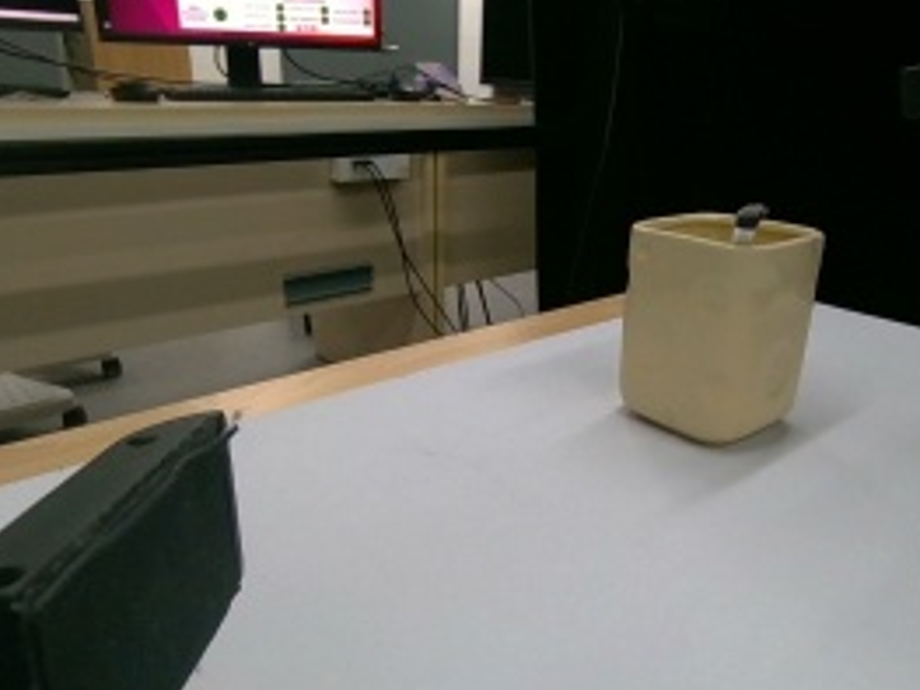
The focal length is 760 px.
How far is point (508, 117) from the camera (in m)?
1.472
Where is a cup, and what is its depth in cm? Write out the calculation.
Pixel: (718, 323)
Edge pixels: (623, 313), (811, 331)
Apparent span = √((811 - 623)² + (331 - 313)²) = 189 px
Actual span ≈ 10.0 cm
Depth = focal length × actual span / apparent span = 760 × 10.0 / 189 = 40.2 cm
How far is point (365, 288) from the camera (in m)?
1.662
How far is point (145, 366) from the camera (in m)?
2.124
